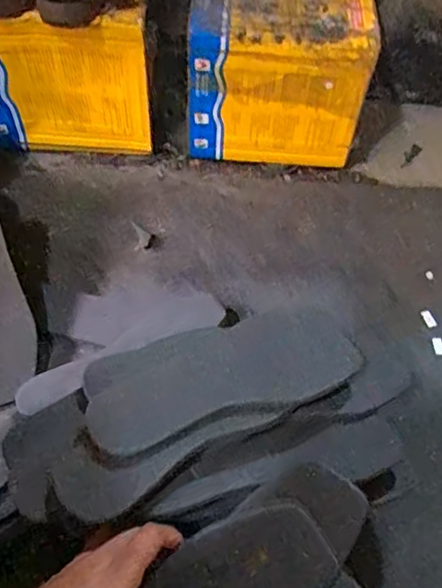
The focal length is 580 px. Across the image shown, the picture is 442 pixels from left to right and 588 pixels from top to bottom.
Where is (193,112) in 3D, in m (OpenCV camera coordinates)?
(-0.040, -0.271, 0.875)

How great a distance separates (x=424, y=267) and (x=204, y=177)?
35.6 cm

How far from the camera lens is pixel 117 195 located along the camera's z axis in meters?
0.866

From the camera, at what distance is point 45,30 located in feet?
2.529

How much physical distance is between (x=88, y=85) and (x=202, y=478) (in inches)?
24.17

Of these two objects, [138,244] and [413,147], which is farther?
[413,147]

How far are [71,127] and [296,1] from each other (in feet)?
1.244

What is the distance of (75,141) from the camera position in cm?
92.1

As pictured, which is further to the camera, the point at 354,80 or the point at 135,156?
the point at 135,156

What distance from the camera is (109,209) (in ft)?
2.820

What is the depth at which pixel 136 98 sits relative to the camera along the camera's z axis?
870 millimetres

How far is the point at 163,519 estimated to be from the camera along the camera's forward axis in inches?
18.67

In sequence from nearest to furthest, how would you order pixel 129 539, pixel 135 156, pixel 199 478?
pixel 129 539, pixel 199 478, pixel 135 156

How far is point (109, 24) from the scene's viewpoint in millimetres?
766

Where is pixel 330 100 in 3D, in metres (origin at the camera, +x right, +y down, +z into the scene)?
(0.157, -0.277, 0.836)

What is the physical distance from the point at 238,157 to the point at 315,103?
0.155 m

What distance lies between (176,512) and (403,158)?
729mm

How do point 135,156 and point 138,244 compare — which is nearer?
point 138,244

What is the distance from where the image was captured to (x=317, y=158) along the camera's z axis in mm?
927

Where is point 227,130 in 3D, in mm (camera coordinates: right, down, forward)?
(11, -249, 889)

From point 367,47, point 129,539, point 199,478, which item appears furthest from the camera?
point 367,47

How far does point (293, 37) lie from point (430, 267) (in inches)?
14.48

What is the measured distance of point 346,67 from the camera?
791 mm
